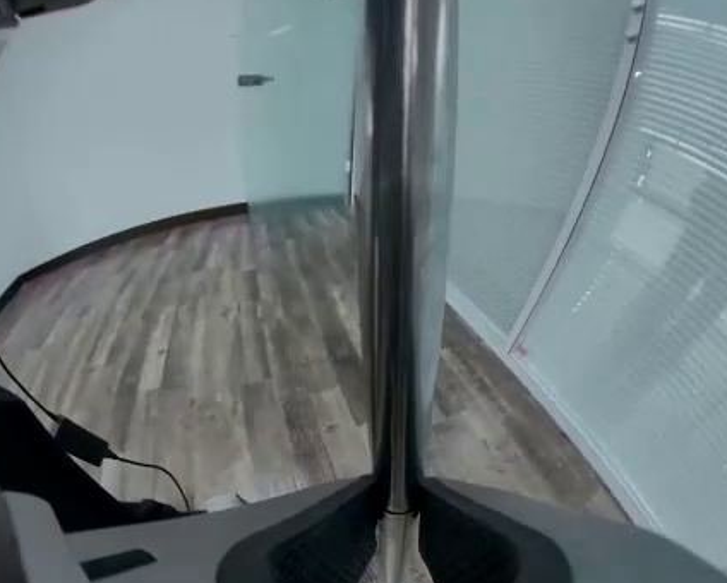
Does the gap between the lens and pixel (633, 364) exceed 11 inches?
Yes
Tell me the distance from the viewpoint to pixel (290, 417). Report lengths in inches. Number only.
25.2
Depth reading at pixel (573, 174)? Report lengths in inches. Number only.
21.5
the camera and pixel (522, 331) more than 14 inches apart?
Yes
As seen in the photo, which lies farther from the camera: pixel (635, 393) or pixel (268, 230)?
pixel (268, 230)
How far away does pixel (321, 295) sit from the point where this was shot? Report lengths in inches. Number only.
43.9
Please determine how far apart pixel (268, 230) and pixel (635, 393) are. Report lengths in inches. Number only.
76.8
